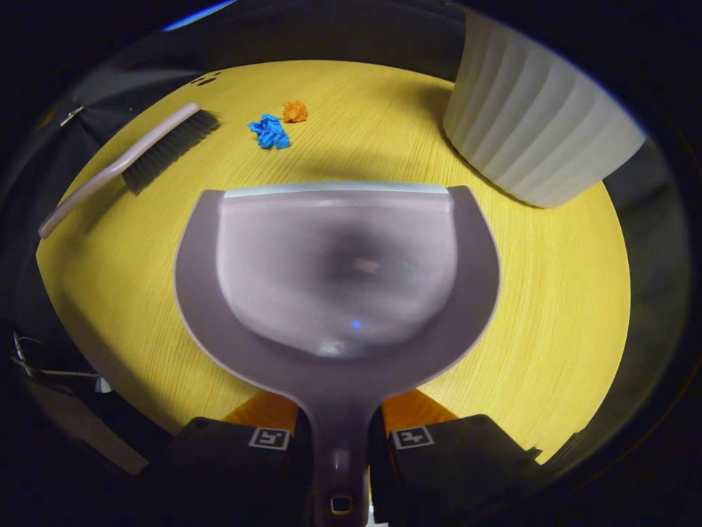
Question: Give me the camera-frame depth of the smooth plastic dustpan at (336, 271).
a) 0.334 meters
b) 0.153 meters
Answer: b

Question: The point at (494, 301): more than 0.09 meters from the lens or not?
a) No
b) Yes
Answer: b

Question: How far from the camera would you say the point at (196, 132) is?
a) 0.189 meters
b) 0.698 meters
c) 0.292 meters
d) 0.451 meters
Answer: a

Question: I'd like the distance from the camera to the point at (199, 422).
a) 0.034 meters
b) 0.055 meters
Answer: b

